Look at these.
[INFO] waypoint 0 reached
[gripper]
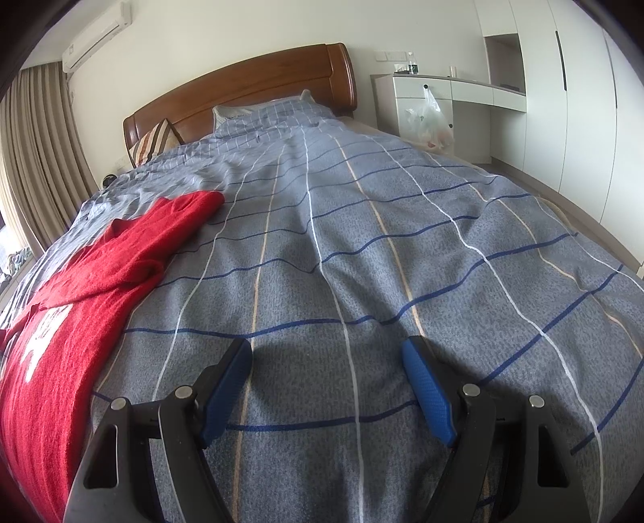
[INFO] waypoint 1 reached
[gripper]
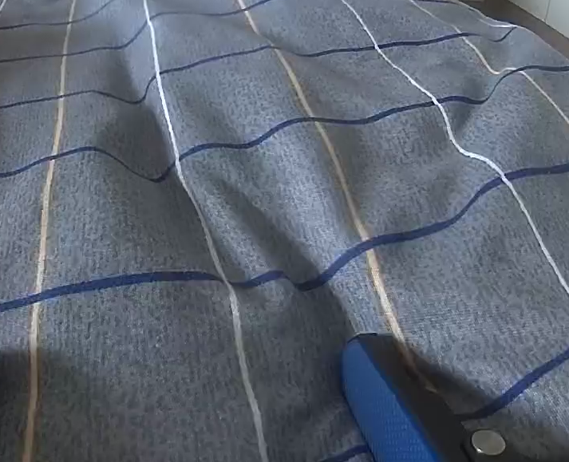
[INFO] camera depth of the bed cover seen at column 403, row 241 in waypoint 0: 5.8 inches.
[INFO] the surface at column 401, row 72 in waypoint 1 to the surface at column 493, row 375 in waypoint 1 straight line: 5.1 inches.
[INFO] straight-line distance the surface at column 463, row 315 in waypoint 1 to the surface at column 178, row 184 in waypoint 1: 3.5 inches.
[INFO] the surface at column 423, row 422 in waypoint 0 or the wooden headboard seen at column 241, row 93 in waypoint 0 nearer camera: The surface at column 423, row 422 in waypoint 0.
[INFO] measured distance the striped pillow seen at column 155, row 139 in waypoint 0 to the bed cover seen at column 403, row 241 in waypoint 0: 76.1 inches.
